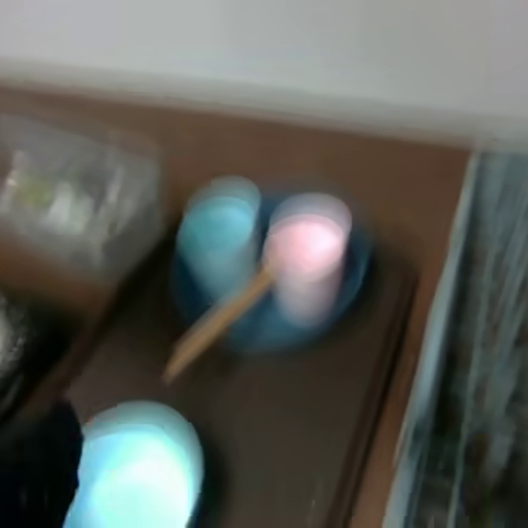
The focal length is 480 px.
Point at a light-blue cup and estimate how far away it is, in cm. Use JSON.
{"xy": [219, 232], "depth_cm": 50.2}
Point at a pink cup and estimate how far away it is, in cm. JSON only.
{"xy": [310, 225], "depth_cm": 47.3}
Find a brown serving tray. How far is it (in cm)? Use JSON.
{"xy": [280, 408], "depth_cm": 42.5}
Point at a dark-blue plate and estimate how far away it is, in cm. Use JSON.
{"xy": [261, 335], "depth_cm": 47.6}
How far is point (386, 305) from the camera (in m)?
0.485
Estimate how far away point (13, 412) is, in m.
0.444
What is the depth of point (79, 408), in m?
0.442
